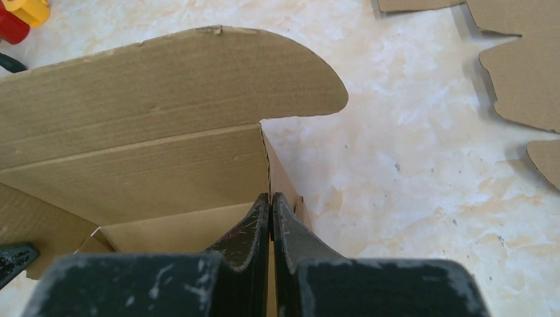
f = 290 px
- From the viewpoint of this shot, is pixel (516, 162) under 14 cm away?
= no
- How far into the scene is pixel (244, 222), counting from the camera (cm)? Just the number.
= 10.5
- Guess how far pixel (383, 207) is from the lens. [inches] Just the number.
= 8.8
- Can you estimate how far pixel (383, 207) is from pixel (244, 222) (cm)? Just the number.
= 15.2
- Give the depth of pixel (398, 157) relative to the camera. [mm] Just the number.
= 232
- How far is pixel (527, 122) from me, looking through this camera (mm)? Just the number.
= 208
